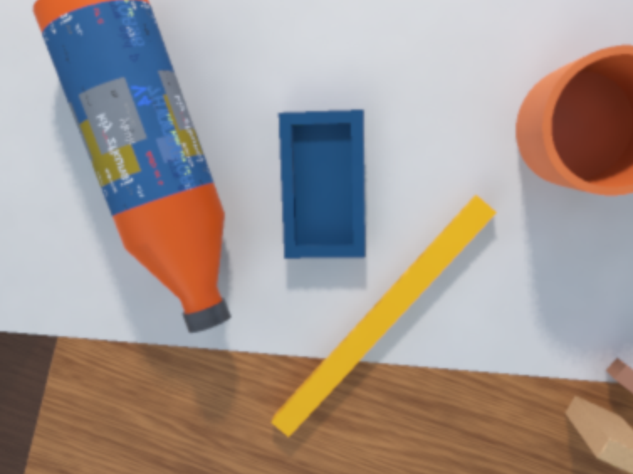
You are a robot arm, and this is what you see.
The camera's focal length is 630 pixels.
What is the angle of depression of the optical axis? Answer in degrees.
~80°

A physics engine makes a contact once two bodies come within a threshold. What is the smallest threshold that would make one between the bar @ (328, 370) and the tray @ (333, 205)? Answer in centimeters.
~3 cm

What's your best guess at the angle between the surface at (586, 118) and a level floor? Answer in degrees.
~0°

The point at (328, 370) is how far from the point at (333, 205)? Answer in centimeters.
~11 cm

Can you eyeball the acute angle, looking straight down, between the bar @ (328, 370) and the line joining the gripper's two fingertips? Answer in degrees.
~49°

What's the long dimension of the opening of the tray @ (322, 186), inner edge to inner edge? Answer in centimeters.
~8 cm

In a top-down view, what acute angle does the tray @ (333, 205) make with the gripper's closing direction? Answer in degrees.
~89°

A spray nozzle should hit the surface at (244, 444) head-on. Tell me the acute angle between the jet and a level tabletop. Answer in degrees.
~90°

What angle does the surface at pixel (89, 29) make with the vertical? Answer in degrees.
~80°

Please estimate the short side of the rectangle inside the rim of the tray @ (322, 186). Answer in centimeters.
~4 cm

